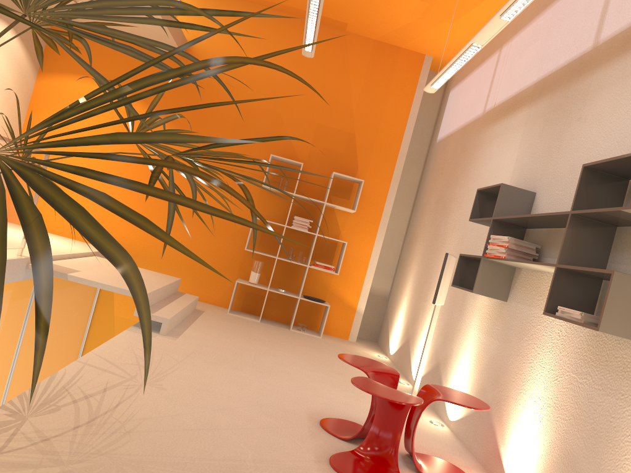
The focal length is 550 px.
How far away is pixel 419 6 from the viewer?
19.3 feet

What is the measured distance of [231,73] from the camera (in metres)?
6.99

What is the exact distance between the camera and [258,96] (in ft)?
23.0

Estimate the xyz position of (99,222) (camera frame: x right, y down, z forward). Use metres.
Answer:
(-2.71, -0.18, 6.90)

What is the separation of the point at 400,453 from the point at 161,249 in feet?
14.8

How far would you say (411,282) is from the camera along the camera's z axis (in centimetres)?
653

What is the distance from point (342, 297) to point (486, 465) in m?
3.76

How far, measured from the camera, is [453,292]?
496cm

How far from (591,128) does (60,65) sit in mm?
6200

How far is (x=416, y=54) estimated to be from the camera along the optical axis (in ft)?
23.4

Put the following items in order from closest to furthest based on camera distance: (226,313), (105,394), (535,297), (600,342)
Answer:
(600,342), (105,394), (535,297), (226,313)

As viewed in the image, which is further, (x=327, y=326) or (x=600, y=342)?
(x=327, y=326)

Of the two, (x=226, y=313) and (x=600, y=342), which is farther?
(x=226, y=313)

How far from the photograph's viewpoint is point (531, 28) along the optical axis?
4810 millimetres

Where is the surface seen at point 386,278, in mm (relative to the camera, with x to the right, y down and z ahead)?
(985, 585, 7625)

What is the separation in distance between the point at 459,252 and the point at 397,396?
2.54m

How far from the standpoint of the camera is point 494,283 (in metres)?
3.81

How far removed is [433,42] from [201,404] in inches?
208

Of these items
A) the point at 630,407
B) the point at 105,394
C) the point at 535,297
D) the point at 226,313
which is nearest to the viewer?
the point at 630,407

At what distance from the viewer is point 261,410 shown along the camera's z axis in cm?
344

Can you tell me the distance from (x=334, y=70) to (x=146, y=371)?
6.85 metres

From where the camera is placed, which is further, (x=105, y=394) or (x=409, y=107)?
(x=409, y=107)

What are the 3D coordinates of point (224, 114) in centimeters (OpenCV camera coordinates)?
(-115, -156, 699)
